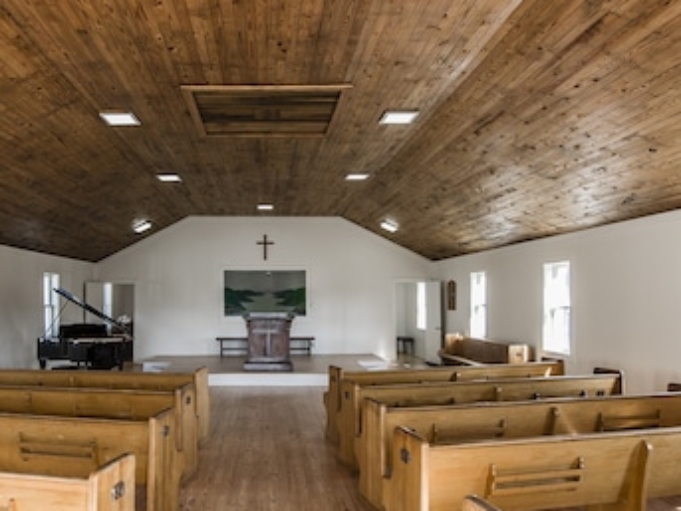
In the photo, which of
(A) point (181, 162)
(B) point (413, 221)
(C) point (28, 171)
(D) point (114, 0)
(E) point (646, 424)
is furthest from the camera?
(B) point (413, 221)

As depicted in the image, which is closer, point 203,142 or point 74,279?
point 203,142

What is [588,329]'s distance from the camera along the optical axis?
23.9 feet

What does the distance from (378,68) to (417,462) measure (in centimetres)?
263

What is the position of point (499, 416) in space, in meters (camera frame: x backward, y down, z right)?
(-3.98, 1.06, 1.01)

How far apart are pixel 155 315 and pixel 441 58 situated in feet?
31.3

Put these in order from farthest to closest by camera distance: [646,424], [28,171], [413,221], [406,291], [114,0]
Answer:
[406,291] > [413,221] > [28,171] > [646,424] > [114,0]

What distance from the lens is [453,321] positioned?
1176 centimetres

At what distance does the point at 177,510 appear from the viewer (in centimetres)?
375

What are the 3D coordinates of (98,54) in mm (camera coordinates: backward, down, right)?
(-3692, -1282, -1565)

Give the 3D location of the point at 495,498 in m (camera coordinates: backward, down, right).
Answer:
(-3.06, 1.23, 0.77)

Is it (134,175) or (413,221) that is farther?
(413,221)

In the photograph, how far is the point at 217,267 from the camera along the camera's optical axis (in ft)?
40.2

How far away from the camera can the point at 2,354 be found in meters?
7.98

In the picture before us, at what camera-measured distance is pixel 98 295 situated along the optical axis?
40.1 ft

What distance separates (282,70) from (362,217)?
7.63 m

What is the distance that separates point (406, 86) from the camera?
15.0 ft

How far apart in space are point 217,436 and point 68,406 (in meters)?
1.99

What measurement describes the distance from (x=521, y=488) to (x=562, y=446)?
0.31m

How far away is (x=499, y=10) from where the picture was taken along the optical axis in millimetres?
3432

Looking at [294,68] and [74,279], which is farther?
[74,279]

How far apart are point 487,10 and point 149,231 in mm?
9502

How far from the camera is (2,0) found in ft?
9.64
